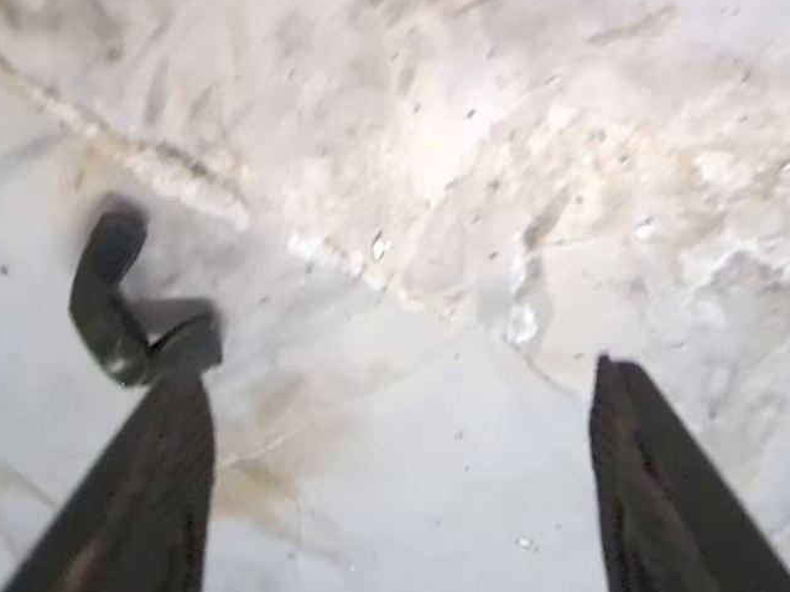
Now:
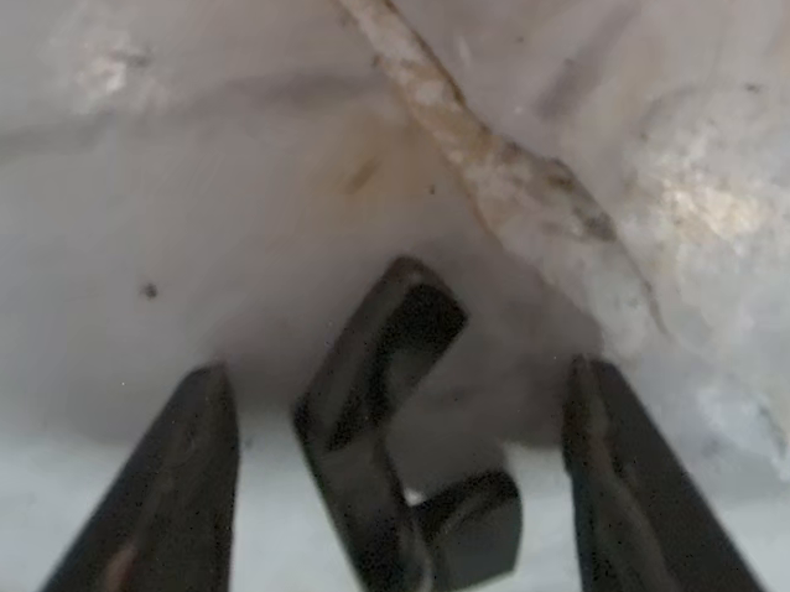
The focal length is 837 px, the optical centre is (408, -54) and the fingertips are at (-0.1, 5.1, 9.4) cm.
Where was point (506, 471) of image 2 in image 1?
[209, 310]
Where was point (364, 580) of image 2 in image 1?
[105, 368]
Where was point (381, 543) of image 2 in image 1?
[110, 345]
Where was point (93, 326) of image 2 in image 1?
out of view
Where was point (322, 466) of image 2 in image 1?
[95, 327]
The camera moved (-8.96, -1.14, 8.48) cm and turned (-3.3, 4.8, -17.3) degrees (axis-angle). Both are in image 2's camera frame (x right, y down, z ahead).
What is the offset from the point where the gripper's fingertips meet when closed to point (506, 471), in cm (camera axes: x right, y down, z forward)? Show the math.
In image 1: (209, 310)
Lens distortion: small
With the camera's turn undone = (209, 310) rotated by (3.3, -4.8, 17.3) degrees = (45, 178)
Shift in x = 45 - 506 = -461 px
Pixels from centre = 45 - 408 = -363 px
Depth = (focal length * move right - pixels from centre * move ahead) / shift = (837 * (-8.96) - (-363) * 8.48) / (-461) = (-7499.52 - (-3078.24)) / (-461) = -4421.28 / (-461) = 9.6 cm
Right of the camera ~ 1.1 cm
Down from the camera ~ 5.6 cm
Offset = (right, down, depth) - fingertips = (1.1, 5.6, 9.6) - (-0.1, 5.1, 9.4) = (1.2, 0.5, 0.2) cm
Between the fingers? yes
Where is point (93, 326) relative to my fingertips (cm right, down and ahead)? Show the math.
In image 1: out of view, so can't triangulate
Depth by eye ~ 9.5 cm
Right of the camera ~ -3.6 cm
Down from the camera ~ 4.0 cm
Offset = (right, down, depth) - fingertips = (-3.6, 4.0, 9.5) - (-0.1, 5.1, 9.4) = (-3.5, -1.1, 0.1) cm
Between the fingers? maybe
